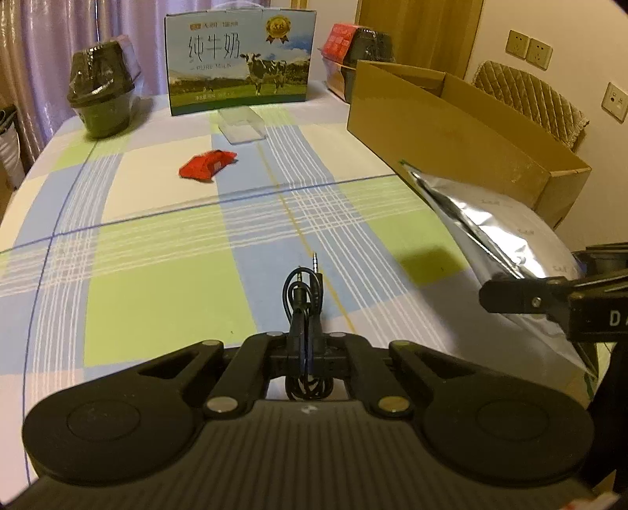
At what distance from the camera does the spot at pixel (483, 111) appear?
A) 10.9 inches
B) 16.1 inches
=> B
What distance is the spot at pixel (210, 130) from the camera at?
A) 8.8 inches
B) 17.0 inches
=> B
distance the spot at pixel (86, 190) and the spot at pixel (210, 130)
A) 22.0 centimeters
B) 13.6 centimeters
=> A
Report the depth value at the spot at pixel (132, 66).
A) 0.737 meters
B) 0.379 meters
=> B
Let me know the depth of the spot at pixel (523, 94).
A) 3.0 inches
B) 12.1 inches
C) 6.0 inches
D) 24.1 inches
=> D
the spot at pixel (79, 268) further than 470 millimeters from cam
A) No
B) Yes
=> A
